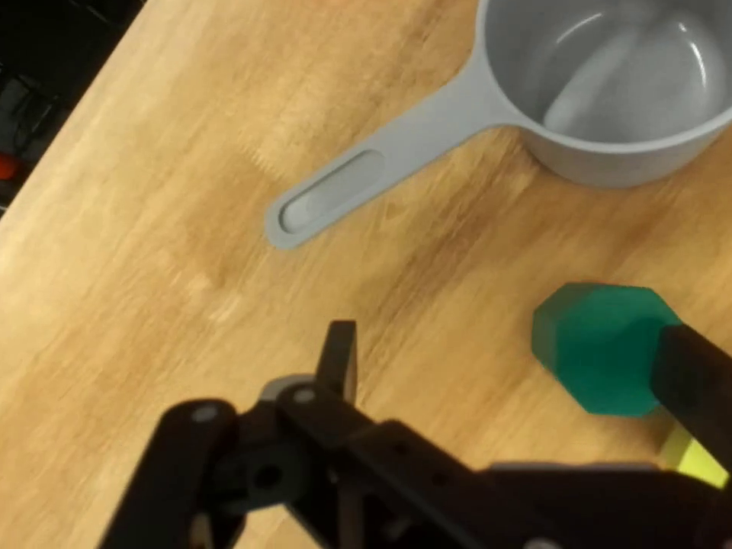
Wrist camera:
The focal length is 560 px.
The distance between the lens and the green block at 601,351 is 15.7 centimetres.
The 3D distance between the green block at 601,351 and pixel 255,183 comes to 16.8 centimetres.
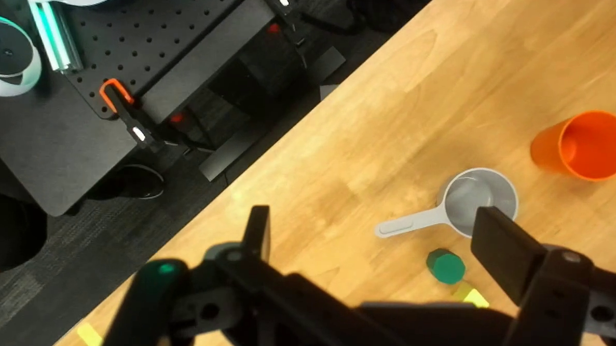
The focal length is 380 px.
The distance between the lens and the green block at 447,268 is 47.4 centimetres.
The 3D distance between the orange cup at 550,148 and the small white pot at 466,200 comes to 11.5 centimetres.
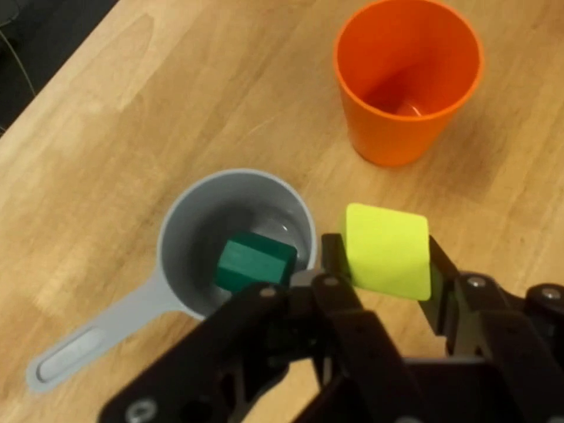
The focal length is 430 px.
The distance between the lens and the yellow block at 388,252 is 15.4 centimetres.
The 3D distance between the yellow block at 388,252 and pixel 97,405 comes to 22.0 centimetres.
